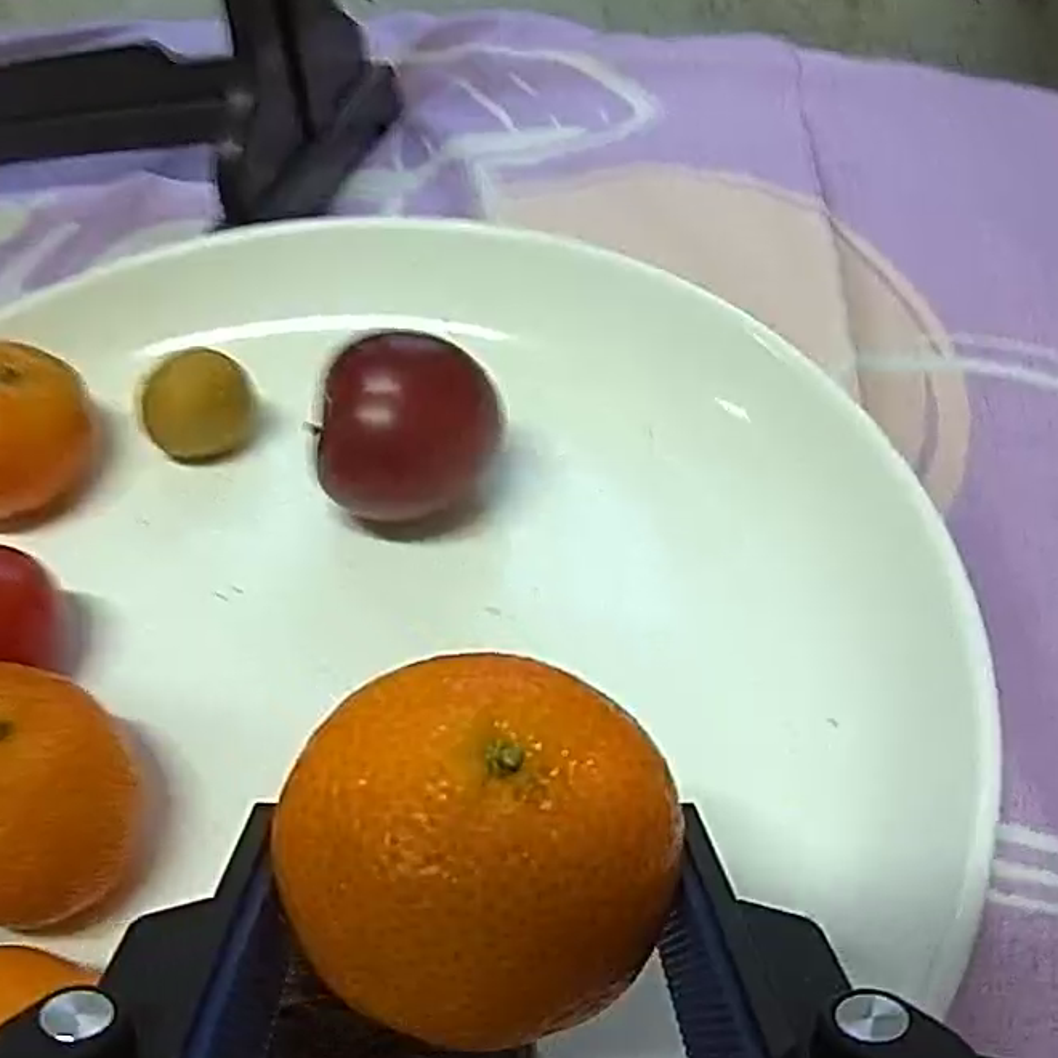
- Jaw opening for the orange at pixel (475, 829), in mm?
= 43
- Estimate the distance that separates the plate at pixel (698, 533) and the orange at pixel (475, 829). [mm]
= 115
- How far is the yellow-green fruit at pixel (199, 409) from where the picture was taken, in mm?
= 214
- Depth check: which is nearer the camera, the orange at pixel (475, 829) or the plate?
= orange
